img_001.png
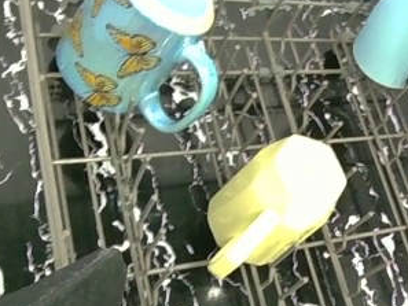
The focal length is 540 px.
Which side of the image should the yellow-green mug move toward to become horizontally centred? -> Left
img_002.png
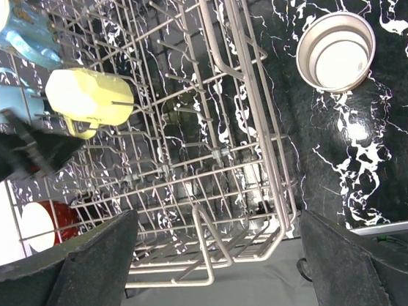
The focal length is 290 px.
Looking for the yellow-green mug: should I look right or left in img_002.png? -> Left
